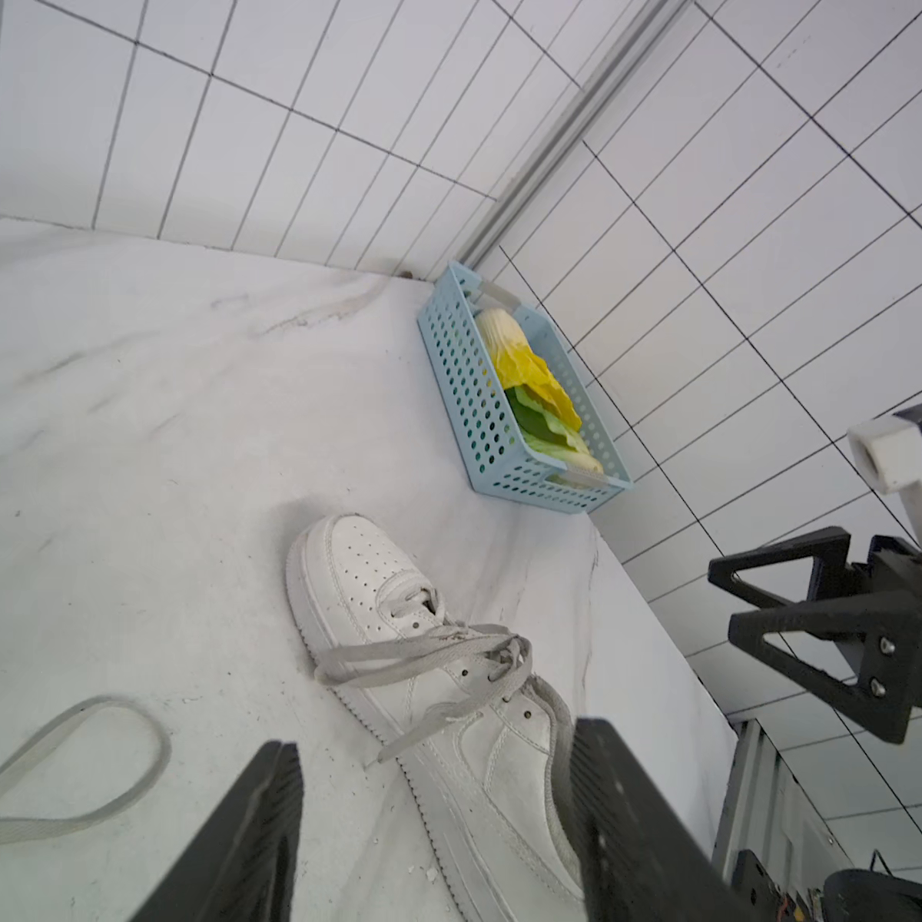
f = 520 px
[request] Need to know: does aligning with the shoe at (436, 680) require a leftward move of the jaws? Write 1 for yes and 0 for no.
[reply] 0
[request] The pale blue perforated plastic basket at (512, 472), left or right of the fingertips, and how much?
[reply] Right by 10.5 cm.
[request] Tell me whether the jaws would still fall short of the shoe at (436, 680) once pushed 30 cm along their axis. Write 1 for yes and 0 for no.
[reply] 0
